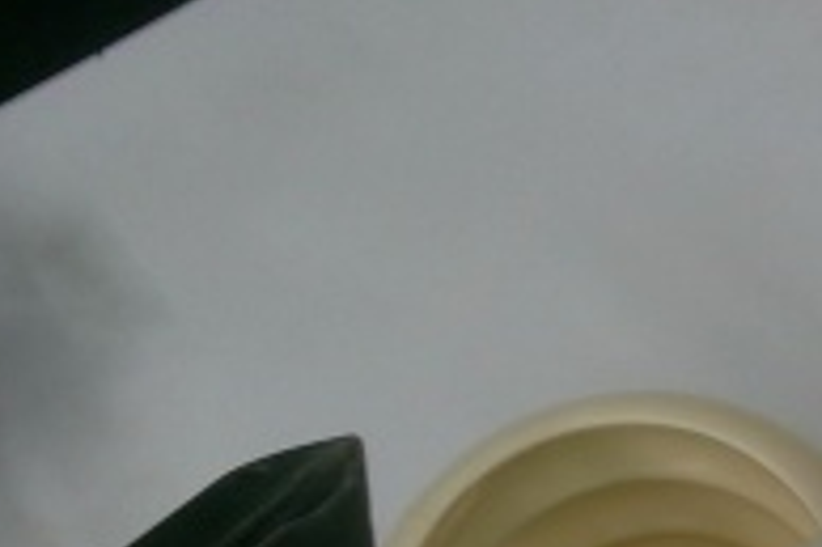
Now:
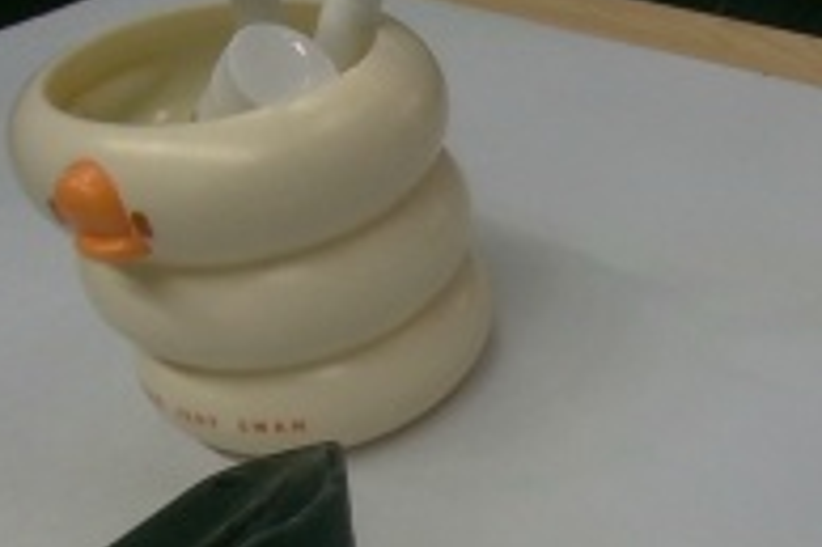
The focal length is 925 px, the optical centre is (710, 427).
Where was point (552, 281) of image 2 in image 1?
out of view
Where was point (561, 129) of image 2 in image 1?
out of view
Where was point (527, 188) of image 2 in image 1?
out of view
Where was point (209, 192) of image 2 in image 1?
out of view
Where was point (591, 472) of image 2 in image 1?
out of view
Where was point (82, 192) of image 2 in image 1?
out of view
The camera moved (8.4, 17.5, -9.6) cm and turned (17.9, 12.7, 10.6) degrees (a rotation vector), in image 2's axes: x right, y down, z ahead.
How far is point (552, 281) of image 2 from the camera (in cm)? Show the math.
In image 1: out of view, so can't triangulate
Depth ≈ 32.2 cm
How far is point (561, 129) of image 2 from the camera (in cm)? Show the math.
In image 1: out of view, so can't triangulate
Depth ≈ 40.2 cm
